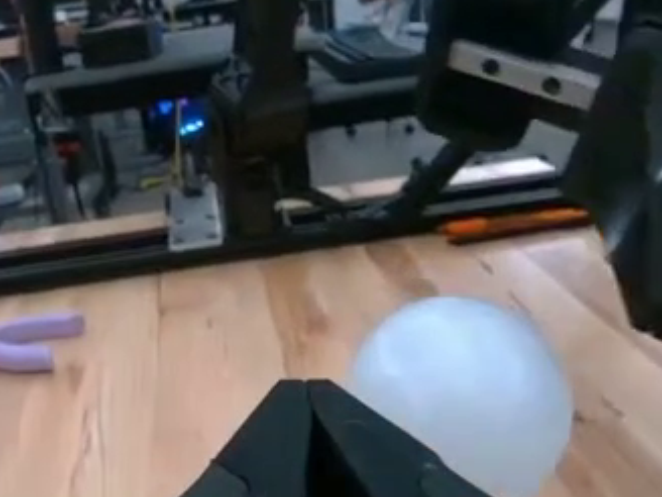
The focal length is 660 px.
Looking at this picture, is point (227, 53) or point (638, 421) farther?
point (227, 53)

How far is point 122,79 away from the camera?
0.980m

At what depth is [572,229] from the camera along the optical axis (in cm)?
62.2

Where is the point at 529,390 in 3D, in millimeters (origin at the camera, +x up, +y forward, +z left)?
(-35, 162, -47)

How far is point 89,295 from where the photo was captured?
0.562m

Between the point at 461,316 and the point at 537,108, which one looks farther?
the point at 537,108

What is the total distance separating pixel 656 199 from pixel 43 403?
380 millimetres

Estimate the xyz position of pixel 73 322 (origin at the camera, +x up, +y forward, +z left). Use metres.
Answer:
(-0.058, 0.493, 0.203)

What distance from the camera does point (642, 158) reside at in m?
0.184

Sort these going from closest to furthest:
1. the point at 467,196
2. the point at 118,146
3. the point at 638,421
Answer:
the point at 638,421 < the point at 467,196 < the point at 118,146

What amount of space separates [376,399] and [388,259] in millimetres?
423

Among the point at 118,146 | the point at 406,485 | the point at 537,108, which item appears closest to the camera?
the point at 406,485

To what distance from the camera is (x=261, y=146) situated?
1.882 feet

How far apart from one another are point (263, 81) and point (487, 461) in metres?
0.434

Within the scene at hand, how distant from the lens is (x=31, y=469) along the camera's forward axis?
1.149 ft

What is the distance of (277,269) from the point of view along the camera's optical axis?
58.6 centimetres

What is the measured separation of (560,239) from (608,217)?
1.378ft

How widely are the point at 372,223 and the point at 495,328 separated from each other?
455 millimetres

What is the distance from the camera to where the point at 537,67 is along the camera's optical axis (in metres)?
0.219

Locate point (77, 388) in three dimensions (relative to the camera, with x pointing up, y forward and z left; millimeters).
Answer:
(-96, 425, 173)

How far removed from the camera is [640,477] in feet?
1.084

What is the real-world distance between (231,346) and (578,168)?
307mm

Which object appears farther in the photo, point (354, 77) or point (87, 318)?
point (354, 77)
